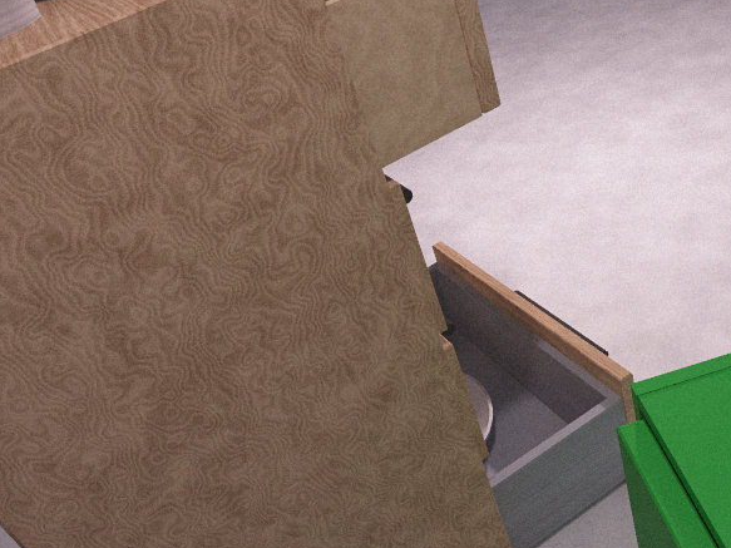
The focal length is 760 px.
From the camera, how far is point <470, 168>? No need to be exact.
~117 cm

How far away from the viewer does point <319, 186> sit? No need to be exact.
~38 cm

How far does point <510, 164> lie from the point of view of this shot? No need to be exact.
~114 cm

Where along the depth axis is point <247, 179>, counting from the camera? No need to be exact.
~36 cm

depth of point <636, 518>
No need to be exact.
~33 cm

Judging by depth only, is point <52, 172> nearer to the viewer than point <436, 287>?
yes

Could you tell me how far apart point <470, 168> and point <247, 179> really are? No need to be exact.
~85 cm

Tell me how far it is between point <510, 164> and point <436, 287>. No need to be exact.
~40 cm

